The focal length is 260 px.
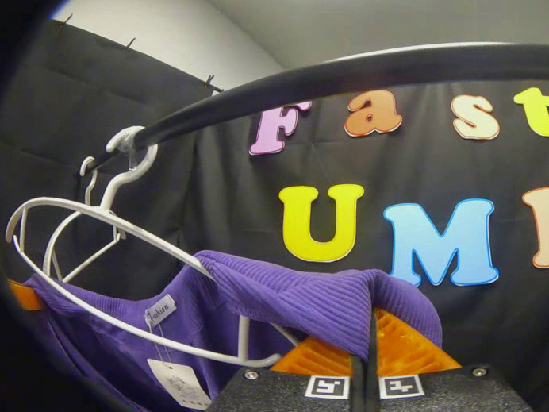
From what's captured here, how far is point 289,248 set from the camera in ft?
2.833

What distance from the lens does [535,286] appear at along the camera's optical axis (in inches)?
16.23

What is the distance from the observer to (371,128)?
0.822 metres

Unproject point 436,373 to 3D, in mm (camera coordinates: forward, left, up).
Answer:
(57, -47, -69)

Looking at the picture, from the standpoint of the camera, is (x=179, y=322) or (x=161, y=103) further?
(x=161, y=103)

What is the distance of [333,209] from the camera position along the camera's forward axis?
812 mm

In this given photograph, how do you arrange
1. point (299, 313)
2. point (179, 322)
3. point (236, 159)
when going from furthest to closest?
point (236, 159)
point (179, 322)
point (299, 313)

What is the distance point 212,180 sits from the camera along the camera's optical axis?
1.150m

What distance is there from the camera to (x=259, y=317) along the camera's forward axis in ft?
0.440

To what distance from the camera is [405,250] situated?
0.659 metres

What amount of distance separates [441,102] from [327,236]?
0.705 meters

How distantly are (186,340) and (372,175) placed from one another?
0.756m

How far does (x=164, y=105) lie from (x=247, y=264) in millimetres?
1556

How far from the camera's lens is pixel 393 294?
12.7 centimetres

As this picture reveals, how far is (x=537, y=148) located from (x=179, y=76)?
1.972 meters

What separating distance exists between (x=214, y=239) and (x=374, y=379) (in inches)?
40.61

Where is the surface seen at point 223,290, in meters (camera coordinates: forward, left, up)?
(0.144, 0.034, -0.056)

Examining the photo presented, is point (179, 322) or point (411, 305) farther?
point (179, 322)

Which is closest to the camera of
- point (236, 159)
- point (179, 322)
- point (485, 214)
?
point (179, 322)

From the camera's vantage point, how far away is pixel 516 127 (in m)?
0.537

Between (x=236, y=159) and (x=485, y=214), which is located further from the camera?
(x=236, y=159)

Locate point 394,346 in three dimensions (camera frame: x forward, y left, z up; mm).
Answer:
(89, -47, -74)

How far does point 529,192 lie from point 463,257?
335 millimetres
